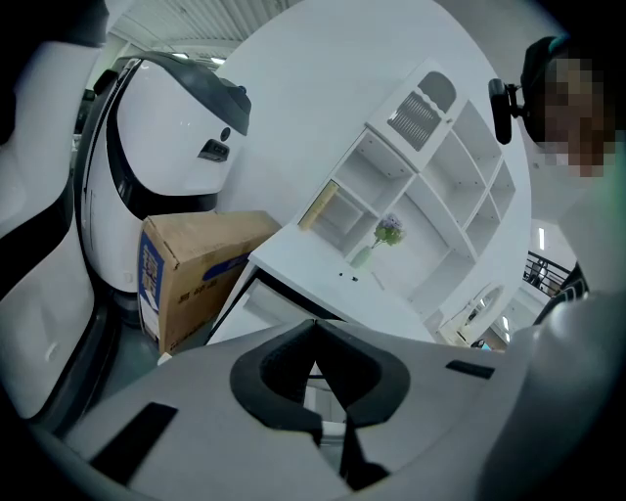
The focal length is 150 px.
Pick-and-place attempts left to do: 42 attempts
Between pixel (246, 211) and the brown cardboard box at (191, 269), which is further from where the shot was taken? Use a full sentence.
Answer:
Of the brown cardboard box at (191, 269) and pixel (246, 211), the more remote from the camera is pixel (246, 211).
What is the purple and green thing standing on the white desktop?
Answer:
A bunch of flowers
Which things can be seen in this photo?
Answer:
There are white shelves, a desk, flowers, a cardboard box, white and black machines, a gripper and a person.
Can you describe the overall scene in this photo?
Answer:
A wide, round fisheye view shows an indoor space with a white shelving unit and desk, seen at a tilt, with flowers on the desk. Large white and black machines and a cardboard box stand on the left, and a person with a blurred face is at the right edge. The dark jaws of a gripper are at the bottom.
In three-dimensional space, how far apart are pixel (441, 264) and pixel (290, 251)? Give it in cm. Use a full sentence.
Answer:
The direct distance between pixel (441, 264) and pixel (290, 251) works out to 113.3 centimeters.
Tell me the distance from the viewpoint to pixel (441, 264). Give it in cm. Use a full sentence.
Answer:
As far as I can tell, pixel (441, 264) is 88.9 centimeters from the camera.
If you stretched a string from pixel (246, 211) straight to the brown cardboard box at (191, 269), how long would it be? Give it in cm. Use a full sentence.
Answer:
As the crow flies, pixel (246, 211) to the brown cardboard box at (191, 269) is 41.6 centimeters.
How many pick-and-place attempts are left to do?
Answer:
There are 42 attempts left to do.
